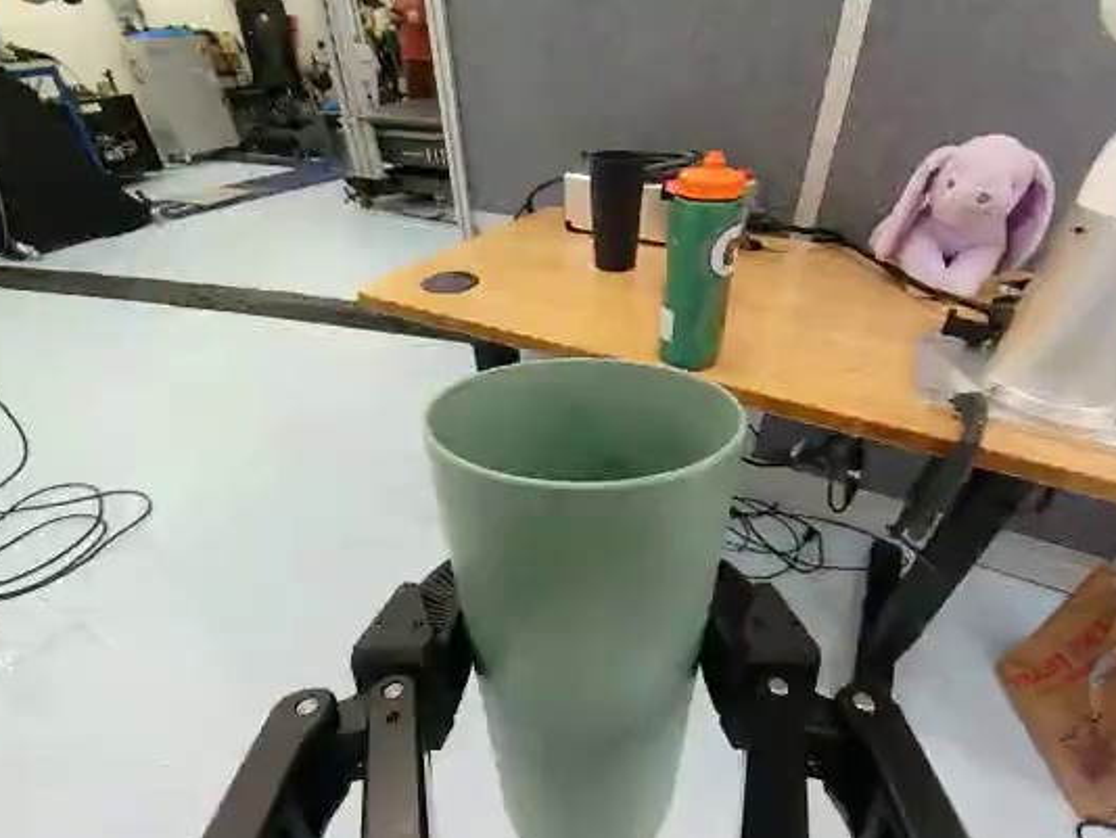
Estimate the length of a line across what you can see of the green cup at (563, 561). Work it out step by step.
True size ≈ 16.3 cm
Endpoints: (520, 834), (596, 359)
Apparent size = √((596 − 520)² + (834 − 359)²) = 481 px
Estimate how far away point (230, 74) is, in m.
5.247
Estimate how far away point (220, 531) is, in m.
1.309
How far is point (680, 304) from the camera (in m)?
0.544
